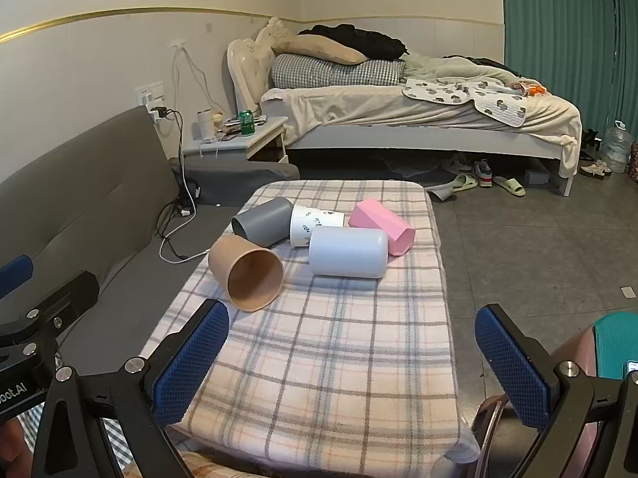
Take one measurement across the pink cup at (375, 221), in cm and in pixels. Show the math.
Physical size ≈ 10.7 cm
Edges: (355, 207), (410, 246)
Size in pixels = sqrt((410 - 355)^2 + (246 - 207)^2) = 67 px
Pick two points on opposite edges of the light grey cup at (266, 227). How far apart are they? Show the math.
Physical size ≈ 6.9 cm
Edges: (257, 205), (274, 243)
Size in pixels = sqrt((274 - 257)^2 + (243 - 205)^2) = 42 px
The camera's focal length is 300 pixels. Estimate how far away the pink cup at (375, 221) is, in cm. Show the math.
Distance from the camera = focal length * physical size / size in pixels = 300 * 10.7 / 67 = 47.9 cm
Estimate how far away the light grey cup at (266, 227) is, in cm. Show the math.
Distance from the camera = focal length * physical size / size in pixels = 300 * 6.9 / 42 = 49.3 cm
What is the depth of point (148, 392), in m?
0.055
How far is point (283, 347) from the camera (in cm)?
32.3
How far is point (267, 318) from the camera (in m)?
0.363
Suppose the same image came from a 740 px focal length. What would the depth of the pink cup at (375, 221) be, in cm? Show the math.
Distance from the camera = focal length * physical size / size in pixels = 740 * 10.7 / 67 = 118.2 cm
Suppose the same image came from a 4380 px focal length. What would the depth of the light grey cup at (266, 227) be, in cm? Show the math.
Distance from the camera = focal length * physical size / size in pixels = 4380 * 6.9 / 42 = 719.6 cm
